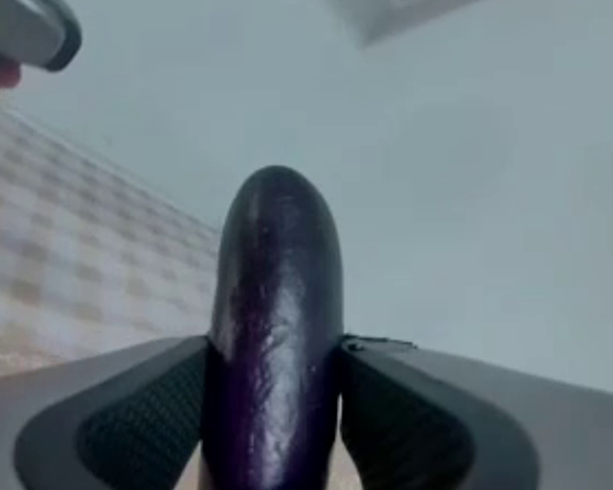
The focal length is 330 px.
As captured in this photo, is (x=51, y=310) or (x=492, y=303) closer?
(x=51, y=310)

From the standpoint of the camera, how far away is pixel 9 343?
0.23 metres

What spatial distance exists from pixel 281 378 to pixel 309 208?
0.06 metres

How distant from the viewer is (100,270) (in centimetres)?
41.9

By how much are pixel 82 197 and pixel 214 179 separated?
0.40m

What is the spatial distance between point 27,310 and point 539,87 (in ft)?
2.83

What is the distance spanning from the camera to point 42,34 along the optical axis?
0.09 metres

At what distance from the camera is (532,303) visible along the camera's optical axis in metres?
0.46

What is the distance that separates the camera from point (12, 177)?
384 millimetres

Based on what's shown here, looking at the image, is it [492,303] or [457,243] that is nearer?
[492,303]

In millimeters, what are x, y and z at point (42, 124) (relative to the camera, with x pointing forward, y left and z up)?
(556, 568, 238)

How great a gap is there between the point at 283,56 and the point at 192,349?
85.6cm

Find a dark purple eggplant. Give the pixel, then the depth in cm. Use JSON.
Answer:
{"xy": [274, 356], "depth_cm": 10.7}

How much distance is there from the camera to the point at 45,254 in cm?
34.9

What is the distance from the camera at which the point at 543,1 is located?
1.860ft

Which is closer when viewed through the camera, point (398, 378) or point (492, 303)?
point (398, 378)

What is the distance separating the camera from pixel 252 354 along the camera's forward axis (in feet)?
0.35

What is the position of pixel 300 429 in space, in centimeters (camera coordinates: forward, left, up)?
(10.2, 0.1, -5.8)
